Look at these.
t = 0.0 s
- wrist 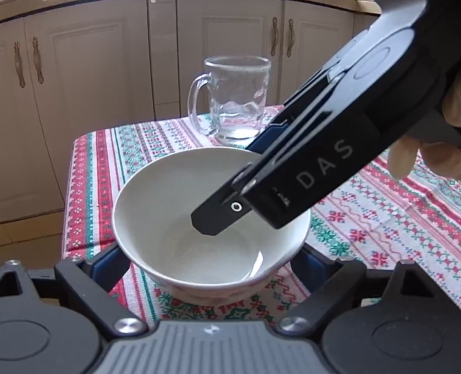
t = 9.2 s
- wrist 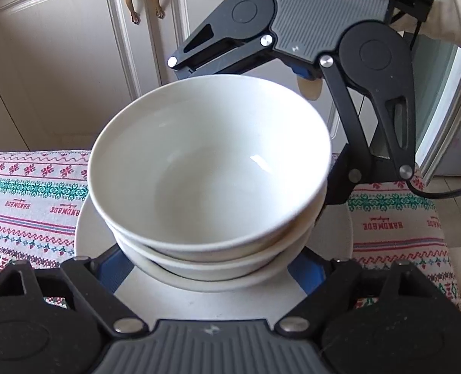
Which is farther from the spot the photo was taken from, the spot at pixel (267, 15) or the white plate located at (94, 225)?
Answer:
That would be the white plate located at (94, 225).
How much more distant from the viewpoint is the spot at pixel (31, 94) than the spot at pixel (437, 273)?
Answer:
The spot at pixel (31, 94) sits 54.6 centimeters further back.
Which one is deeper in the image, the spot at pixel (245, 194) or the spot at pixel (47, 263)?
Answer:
The spot at pixel (47, 263).
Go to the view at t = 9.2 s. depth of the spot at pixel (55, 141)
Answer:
Looks like 89.3 centimeters.
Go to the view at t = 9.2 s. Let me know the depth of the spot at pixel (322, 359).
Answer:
I'd say 4.9 centimeters.
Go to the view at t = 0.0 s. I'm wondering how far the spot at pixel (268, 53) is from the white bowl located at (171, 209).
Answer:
Somewhere around 87.5 centimeters.
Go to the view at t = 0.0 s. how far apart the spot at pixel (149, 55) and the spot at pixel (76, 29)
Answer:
Roughly 23.4 centimeters.
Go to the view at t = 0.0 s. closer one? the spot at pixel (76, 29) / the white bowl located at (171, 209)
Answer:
It looks like the white bowl located at (171, 209) is nearer.
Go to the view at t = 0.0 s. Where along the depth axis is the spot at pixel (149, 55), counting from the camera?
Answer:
I'd estimate 74.2 centimeters.
